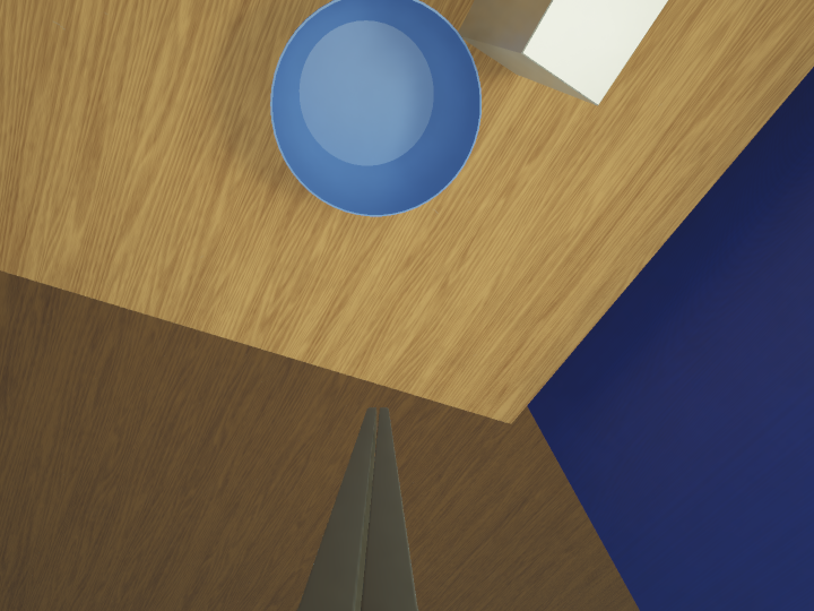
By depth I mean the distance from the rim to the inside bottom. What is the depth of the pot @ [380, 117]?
8.1 cm.
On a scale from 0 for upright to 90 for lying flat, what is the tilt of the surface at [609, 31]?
90°.
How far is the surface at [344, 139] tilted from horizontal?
0°.
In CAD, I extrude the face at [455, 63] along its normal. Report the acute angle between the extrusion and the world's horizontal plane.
14°.
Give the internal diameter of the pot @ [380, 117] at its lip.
17.1 cm.
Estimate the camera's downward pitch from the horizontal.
55°.
